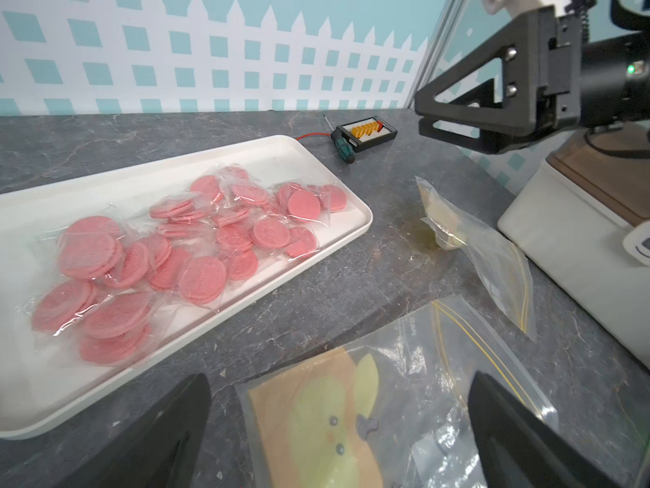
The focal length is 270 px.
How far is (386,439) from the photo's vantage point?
0.800 ft

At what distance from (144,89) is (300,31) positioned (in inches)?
11.88

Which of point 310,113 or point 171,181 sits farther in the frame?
point 310,113

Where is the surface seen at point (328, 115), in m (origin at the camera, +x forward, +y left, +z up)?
(0.612, -0.009, 0.273)

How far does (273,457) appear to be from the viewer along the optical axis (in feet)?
0.721

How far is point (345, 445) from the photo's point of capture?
0.235m

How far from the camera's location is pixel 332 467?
222 mm

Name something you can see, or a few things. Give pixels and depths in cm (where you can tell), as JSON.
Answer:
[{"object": "ziploc bag", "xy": [385, 401], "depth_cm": 26.3}, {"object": "green-handled screwdriver", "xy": [343, 150], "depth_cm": 49.8}, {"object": "white tray", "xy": [5, 401]}, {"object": "cookies", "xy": [203, 280], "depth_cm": 26.8}, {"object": "small black box", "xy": [367, 133], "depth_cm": 56.9}]

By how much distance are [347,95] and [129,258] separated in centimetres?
61.3

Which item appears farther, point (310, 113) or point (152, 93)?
point (310, 113)

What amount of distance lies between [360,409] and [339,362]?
42 mm

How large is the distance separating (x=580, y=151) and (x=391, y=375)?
0.385 meters

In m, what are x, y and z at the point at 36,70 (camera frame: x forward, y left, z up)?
(0.393, 0.403, 0.228)

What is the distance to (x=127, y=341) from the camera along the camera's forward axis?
8.87 inches

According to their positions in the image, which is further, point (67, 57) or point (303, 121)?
point (303, 121)

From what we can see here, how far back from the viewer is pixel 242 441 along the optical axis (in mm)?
222

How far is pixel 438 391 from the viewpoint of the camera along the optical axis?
0.922ft

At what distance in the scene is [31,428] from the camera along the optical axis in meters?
0.183
